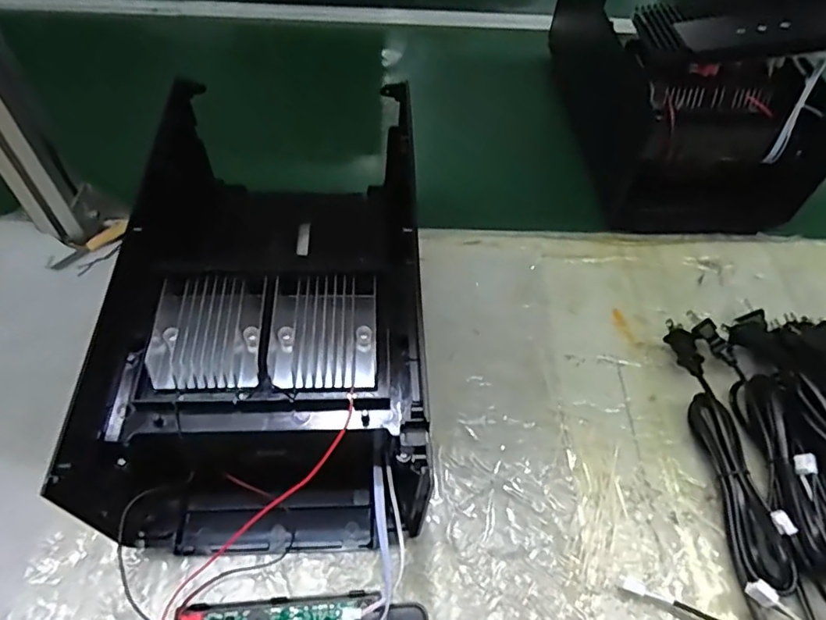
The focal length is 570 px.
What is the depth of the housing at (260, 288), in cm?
43.2
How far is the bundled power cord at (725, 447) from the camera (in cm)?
42.9
